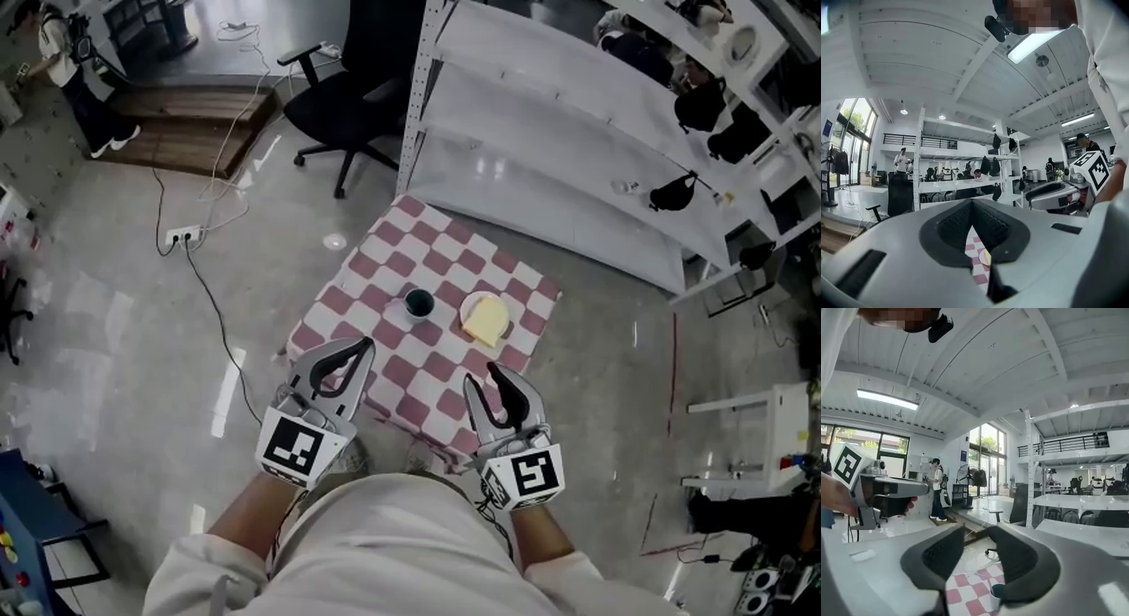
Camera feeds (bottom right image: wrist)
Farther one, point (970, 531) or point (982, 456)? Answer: point (982, 456)
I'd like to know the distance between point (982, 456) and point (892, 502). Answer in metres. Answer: 5.30
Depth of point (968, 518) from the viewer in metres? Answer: 2.52
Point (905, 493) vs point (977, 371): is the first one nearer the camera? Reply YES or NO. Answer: YES
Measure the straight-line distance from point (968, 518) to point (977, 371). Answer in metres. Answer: 3.13
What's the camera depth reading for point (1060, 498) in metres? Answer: 0.87
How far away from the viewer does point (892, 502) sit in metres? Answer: 0.18
